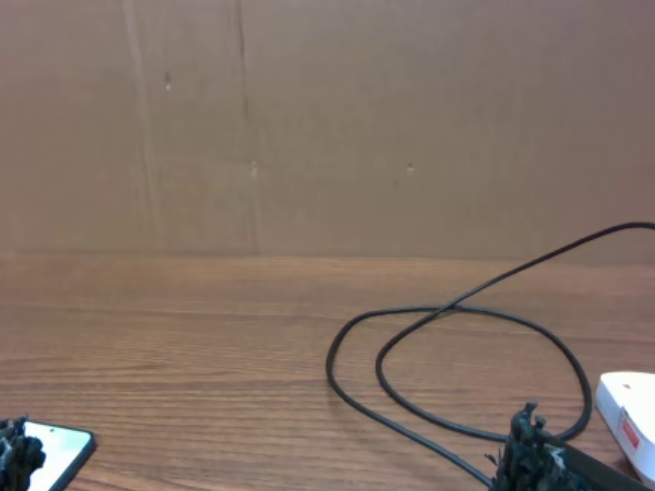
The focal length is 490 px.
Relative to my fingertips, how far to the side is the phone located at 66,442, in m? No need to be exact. Left by 0.15 m
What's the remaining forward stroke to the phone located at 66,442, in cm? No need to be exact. 19 cm
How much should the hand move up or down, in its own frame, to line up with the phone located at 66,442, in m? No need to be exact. Down by 0.19 m
